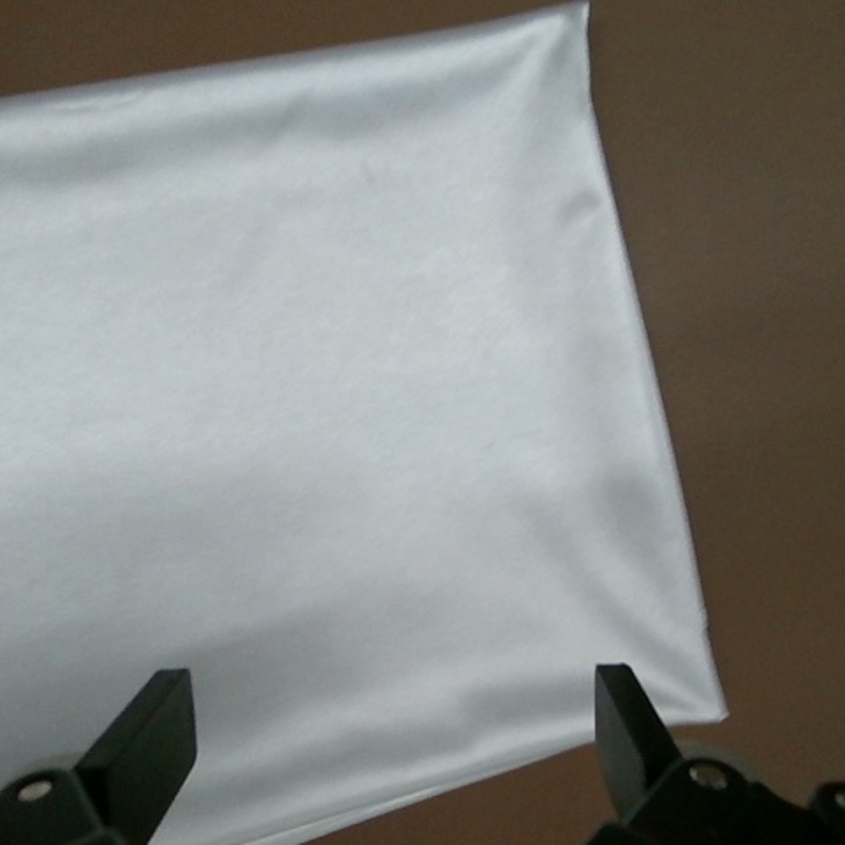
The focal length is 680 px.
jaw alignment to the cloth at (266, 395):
left: 6.7 cm, then up: 5.6 cm
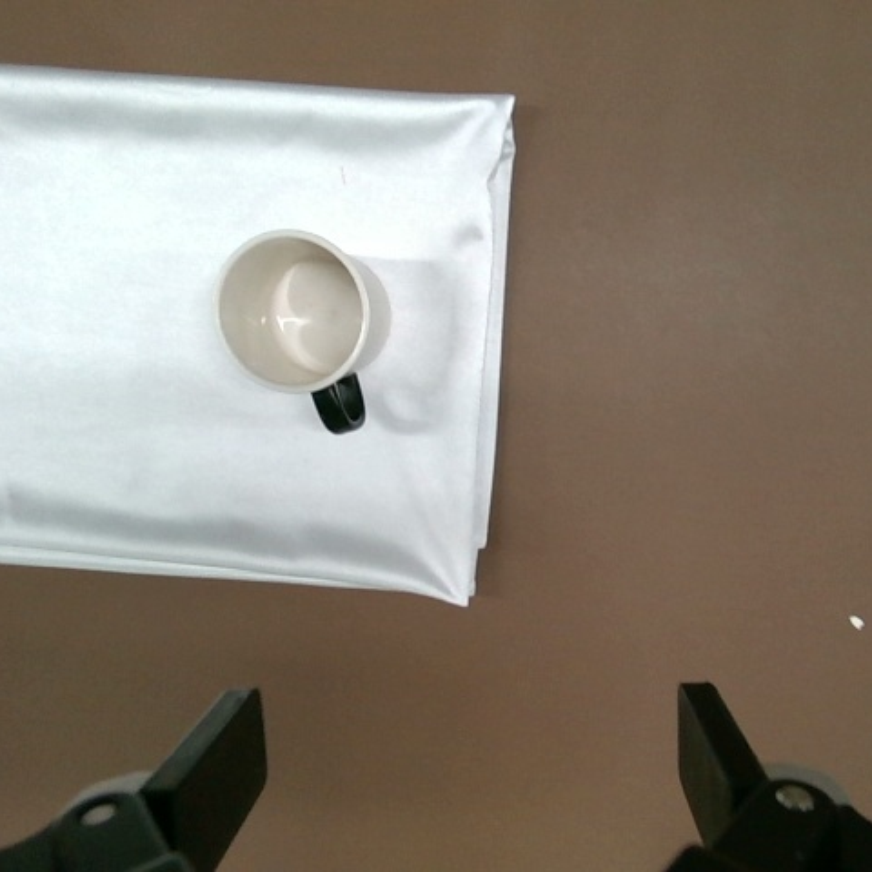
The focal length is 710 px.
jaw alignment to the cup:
left: 13.9 cm, then up: 10.9 cm
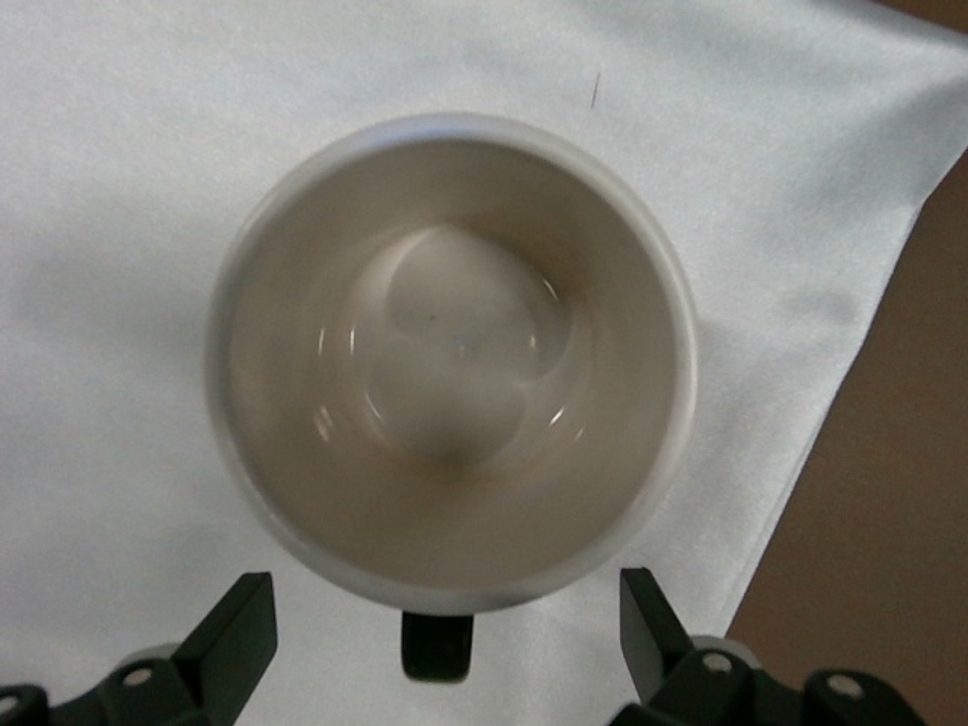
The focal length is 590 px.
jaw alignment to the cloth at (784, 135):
right: 10.8 cm, then up: 13.1 cm
